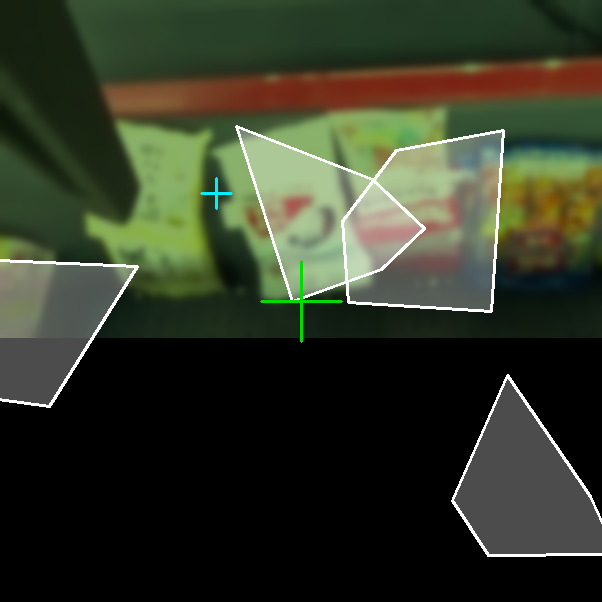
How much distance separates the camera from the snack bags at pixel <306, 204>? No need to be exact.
73 cm
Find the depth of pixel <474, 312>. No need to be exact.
79 cm
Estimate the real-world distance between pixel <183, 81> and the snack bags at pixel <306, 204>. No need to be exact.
19 cm
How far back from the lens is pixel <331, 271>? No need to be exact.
77 cm
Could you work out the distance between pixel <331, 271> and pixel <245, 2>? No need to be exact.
49 cm
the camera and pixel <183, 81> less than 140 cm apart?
yes
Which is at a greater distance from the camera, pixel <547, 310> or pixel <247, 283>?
pixel <247, 283>
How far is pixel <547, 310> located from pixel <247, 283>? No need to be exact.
40 cm
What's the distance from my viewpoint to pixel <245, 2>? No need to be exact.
105 cm
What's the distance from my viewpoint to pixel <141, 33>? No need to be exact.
111 cm
